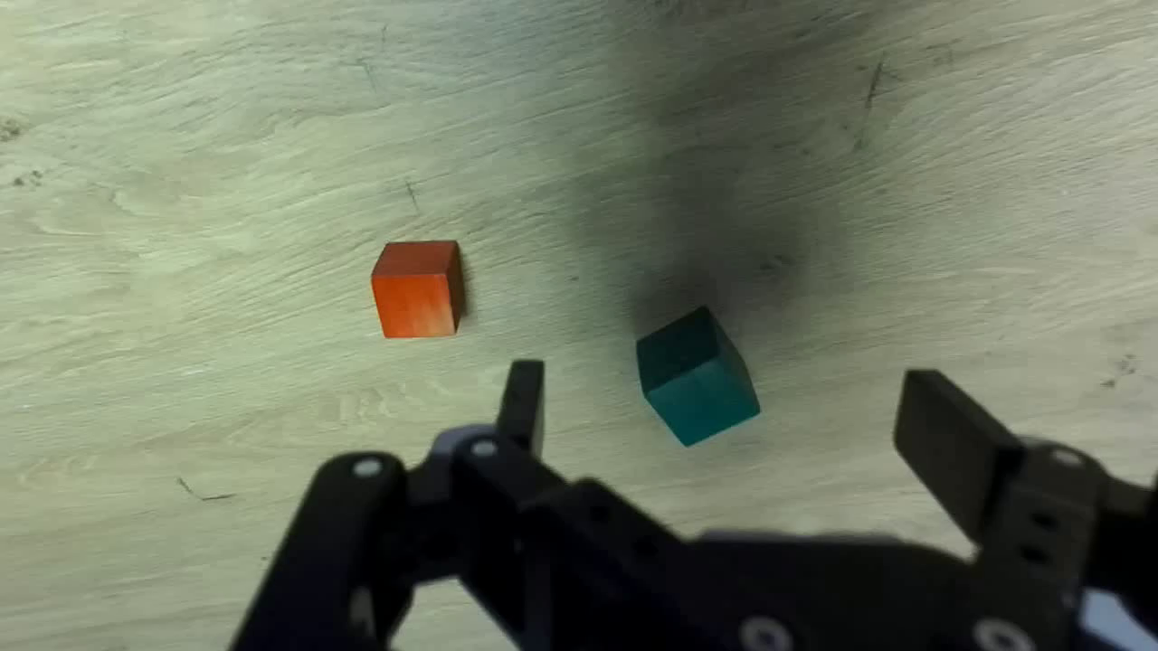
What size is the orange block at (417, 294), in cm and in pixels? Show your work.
True span: about 5.0 cm
Endpoints: (416, 242), (418, 336)
Apparent span = sqrt((418 - 416)^2 + (336 - 242)^2) = 94 px
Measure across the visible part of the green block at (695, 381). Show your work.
True span: about 6.8 cm
Endpoints: (666, 325), (721, 430)
Apparent span = sqrt((721 - 666)^2 + (430 - 325)^2) = 119 px
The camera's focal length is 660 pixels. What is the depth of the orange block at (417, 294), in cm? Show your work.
Distance = focal length * true span / apparent span = 660 * 5.0 / 94 = 35.1 cm
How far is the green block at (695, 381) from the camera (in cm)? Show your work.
Distance = focal length * true span / apparent span = 660 * 6.8 / 119 = 37.7 cm
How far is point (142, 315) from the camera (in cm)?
37.9
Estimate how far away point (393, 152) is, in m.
0.33
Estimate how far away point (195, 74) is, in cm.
30.9
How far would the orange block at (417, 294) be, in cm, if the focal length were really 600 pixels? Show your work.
Distance = focal length * true span / apparent span = 600 * 5.0 / 94 = 31.9 cm
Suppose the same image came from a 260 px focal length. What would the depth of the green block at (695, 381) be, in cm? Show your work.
Distance = focal length * true span / apparent span = 260 * 6.8 / 119 = 14.9 cm
